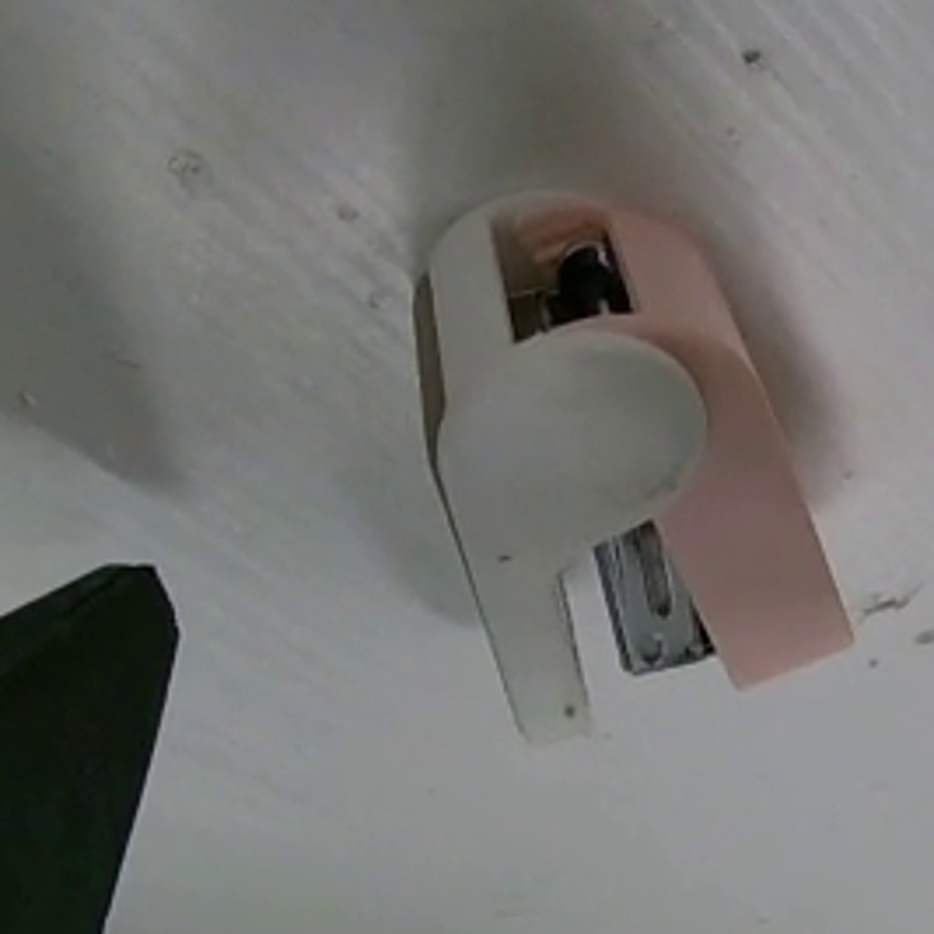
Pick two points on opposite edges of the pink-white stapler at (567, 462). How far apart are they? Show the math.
True size ≈ 3.4 cm
Edge pixels: (442, 504), (767, 396)
Size in the image = sqrt((767 - 442)^2 + (504 - 396)^2) = 342 px
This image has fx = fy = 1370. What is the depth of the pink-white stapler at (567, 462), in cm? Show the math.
Depth = focal length * true size / size in the image = 1370 * 3.4 / 342 = 13.6 cm
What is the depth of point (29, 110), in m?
0.13
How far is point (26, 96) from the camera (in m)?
0.12
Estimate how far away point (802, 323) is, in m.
0.16
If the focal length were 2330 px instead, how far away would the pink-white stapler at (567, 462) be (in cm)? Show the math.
Depth = focal length * true size / size in the image = 2330 * 3.4 / 342 = 23.2 cm
